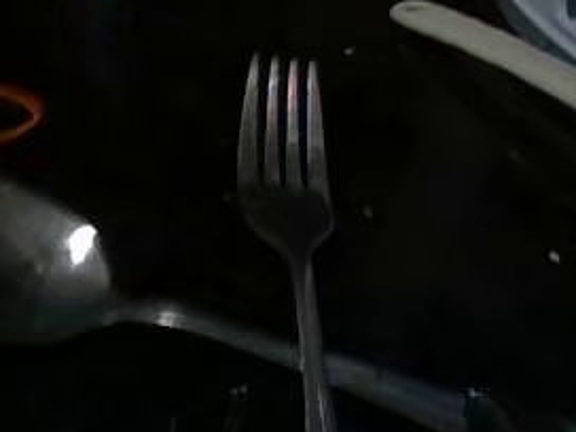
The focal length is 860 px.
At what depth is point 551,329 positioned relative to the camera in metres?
0.211

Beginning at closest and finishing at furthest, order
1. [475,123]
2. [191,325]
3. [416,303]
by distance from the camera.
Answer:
1. [191,325]
2. [416,303]
3. [475,123]

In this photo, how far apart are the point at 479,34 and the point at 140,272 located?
6.28 inches

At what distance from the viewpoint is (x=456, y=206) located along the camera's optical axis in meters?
0.242

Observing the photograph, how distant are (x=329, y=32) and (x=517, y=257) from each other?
11.3 cm

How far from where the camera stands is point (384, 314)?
203 millimetres

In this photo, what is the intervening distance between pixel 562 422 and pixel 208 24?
0.572 ft

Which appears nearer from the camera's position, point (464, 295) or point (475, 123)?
point (464, 295)

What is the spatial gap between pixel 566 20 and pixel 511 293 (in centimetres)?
12.8

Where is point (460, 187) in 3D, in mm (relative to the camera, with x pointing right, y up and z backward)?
(50, 8, -249)

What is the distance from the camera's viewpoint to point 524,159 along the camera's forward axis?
26.5cm

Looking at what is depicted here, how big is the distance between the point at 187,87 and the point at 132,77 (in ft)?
0.055

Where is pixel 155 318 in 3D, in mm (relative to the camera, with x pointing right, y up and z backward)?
(-28, -22, -181)

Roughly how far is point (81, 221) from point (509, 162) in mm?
135

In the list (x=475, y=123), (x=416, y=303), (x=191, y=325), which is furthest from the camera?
(x=475, y=123)

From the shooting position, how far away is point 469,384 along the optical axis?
19.2cm

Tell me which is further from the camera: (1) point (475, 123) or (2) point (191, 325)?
(1) point (475, 123)

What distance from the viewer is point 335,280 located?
0.685 feet

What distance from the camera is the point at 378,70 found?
288mm

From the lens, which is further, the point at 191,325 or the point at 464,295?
the point at 464,295

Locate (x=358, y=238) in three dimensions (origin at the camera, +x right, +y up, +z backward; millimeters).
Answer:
(19, -6, -223)

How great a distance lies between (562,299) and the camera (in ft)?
0.723

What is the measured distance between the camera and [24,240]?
0.585 ft
